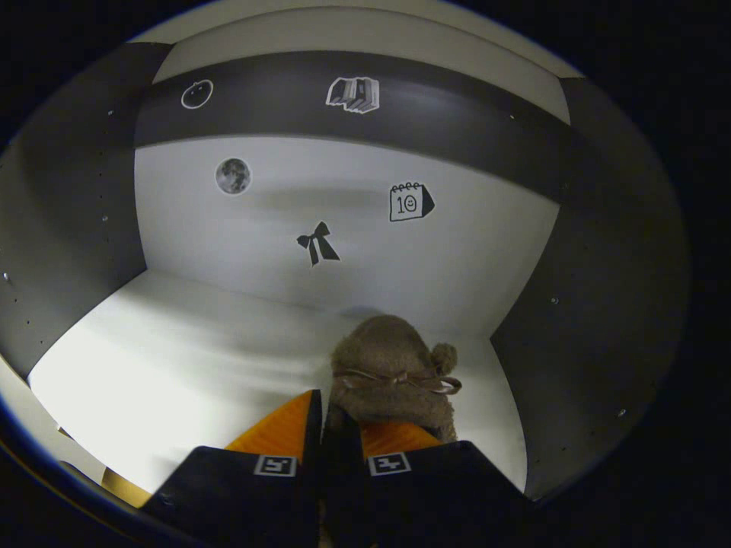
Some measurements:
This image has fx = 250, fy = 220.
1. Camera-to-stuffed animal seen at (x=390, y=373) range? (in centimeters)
12.7
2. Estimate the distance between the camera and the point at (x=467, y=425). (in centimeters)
16.0
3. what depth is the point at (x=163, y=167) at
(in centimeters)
18.2
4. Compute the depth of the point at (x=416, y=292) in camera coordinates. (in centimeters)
25.6
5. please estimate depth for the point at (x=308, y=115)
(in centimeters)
17.1
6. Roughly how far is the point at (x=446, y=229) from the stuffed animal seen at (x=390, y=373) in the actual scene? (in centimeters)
16.0
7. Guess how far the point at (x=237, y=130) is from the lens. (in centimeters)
17.3
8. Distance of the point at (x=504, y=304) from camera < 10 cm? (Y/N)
N
